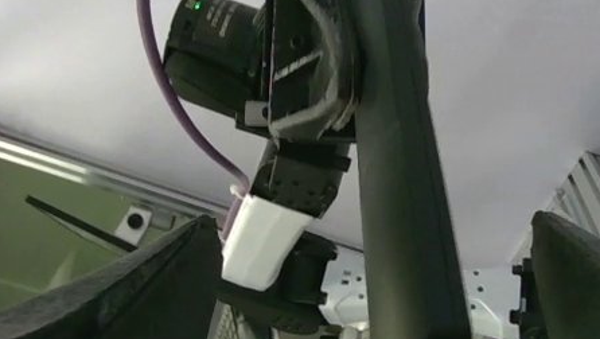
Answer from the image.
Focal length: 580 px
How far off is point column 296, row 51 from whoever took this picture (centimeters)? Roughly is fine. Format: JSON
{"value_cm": 24}
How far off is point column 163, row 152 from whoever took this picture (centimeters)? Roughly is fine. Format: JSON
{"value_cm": 89}
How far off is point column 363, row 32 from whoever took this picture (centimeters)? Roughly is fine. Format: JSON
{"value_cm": 17}
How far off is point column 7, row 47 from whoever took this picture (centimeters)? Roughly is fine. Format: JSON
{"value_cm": 83}
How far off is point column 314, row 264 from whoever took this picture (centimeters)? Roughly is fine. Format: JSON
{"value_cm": 57}
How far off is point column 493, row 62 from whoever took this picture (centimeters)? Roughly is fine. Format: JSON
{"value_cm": 73}
